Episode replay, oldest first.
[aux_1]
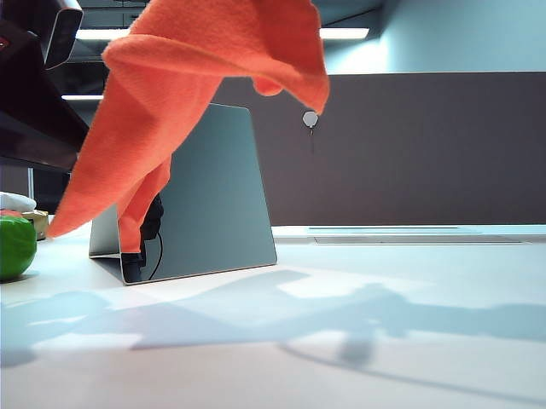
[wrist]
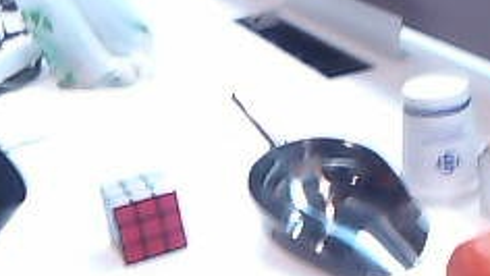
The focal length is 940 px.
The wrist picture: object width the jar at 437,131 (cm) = 6
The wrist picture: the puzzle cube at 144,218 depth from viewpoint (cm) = 78
